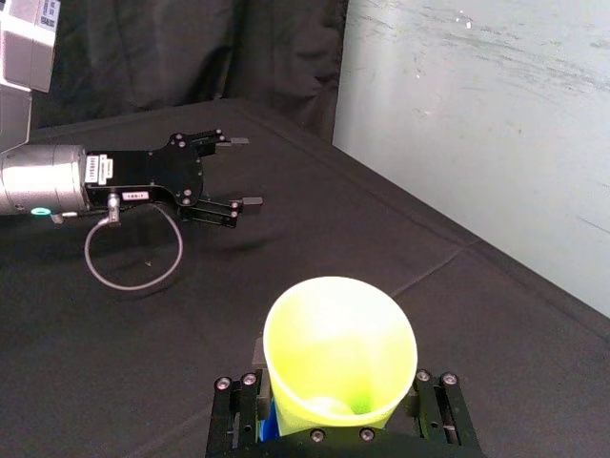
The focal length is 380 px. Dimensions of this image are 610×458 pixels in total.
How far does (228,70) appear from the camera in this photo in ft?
2.467

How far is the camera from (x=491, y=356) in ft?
1.108

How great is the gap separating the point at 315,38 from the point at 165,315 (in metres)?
0.651

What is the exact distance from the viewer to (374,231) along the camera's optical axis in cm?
47.0

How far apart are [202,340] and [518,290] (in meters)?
0.331

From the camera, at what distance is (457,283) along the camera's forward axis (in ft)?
1.332

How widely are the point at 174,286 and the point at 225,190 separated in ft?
0.605

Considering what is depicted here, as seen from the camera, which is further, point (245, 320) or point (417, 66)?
point (417, 66)

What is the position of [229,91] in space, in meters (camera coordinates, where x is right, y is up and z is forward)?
(-0.166, 0.300, 0.780)

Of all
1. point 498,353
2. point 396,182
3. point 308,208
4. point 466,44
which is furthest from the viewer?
point 396,182

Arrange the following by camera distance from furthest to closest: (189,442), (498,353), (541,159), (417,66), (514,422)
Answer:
(417,66), (541,159), (498,353), (514,422), (189,442)

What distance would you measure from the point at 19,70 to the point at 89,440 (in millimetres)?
243

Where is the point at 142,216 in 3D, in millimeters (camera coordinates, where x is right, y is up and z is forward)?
(-205, 23, 461)

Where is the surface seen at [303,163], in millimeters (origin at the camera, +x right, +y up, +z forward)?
(-8, 113, 595)

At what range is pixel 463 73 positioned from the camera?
69.8 cm

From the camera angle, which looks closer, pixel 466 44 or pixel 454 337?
pixel 454 337

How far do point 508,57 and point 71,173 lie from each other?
0.667 m

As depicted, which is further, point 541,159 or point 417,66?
point 417,66

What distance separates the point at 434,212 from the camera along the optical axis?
512 millimetres

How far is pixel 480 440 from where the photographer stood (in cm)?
27.9

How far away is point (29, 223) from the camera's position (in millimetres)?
437

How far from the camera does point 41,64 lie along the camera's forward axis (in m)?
0.215

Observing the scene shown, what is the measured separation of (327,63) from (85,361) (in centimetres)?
74.0
